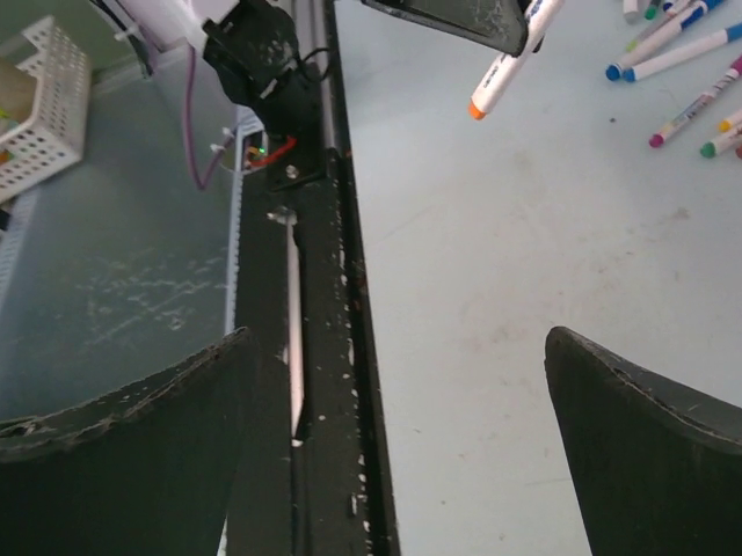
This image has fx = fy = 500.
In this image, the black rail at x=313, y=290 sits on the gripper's left.
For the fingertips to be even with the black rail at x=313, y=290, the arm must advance 212 millimeters.
